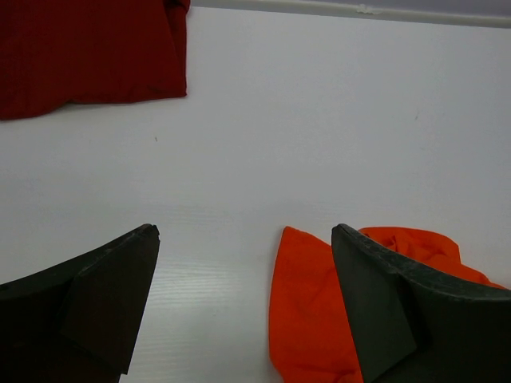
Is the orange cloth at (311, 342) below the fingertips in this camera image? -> Yes.
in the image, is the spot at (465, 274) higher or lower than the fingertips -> In the image, the spot at (465, 274) appears lower than the fingertips.
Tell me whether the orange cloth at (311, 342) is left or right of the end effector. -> For the orange cloth at (311, 342), it's right.
